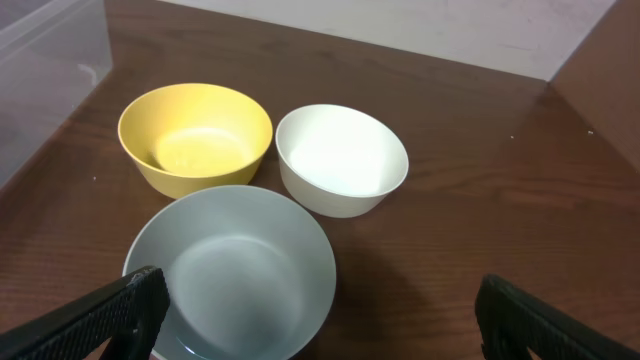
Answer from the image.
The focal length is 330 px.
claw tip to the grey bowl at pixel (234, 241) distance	166 millimeters
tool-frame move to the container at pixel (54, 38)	206 millimeters to the left / 67 millimeters up / 200 millimeters forward
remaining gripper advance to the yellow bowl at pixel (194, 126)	235 millimeters
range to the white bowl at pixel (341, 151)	339 millimeters
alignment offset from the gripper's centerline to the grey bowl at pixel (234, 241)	64 millimeters to the left / 75 millimeters down
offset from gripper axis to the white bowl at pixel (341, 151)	24 millimeters to the right / 44 millimeters down
